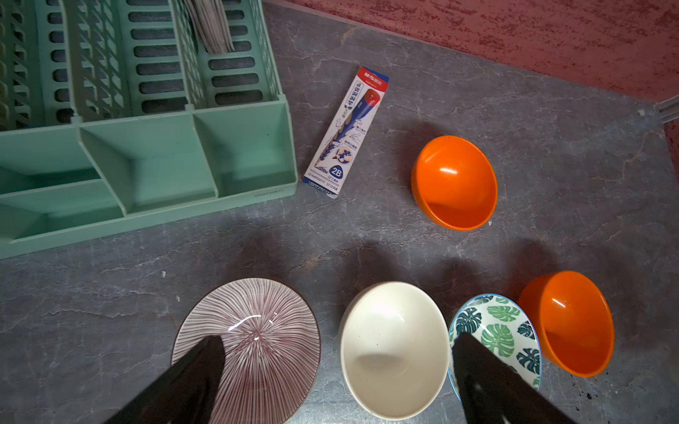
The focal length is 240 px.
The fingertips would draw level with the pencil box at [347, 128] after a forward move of 26.6 centimetres.
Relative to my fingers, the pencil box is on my right.
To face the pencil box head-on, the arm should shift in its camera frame up.
